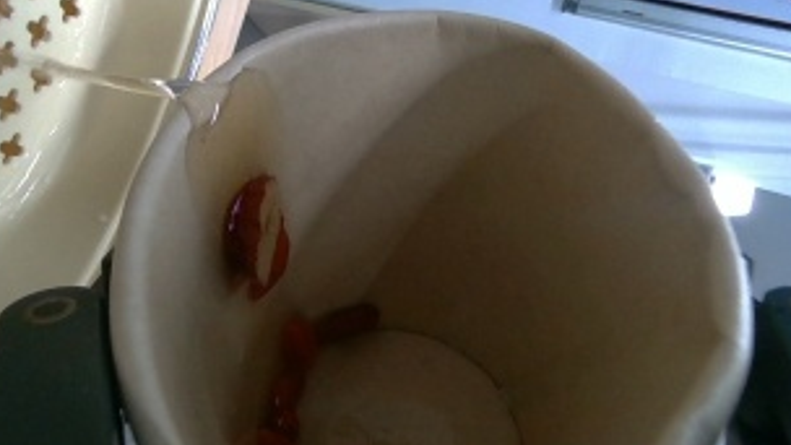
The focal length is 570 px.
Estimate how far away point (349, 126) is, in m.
0.101
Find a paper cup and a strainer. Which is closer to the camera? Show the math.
Paper cup: pixel (526, 240), depth ≈ 11.0 cm
Strainer: pixel (100, 173), depth ≈ 14.3 cm
Comparison: 11.0 < 14.3
Closer: paper cup
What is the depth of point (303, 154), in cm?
9.9
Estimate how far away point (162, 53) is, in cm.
14.9
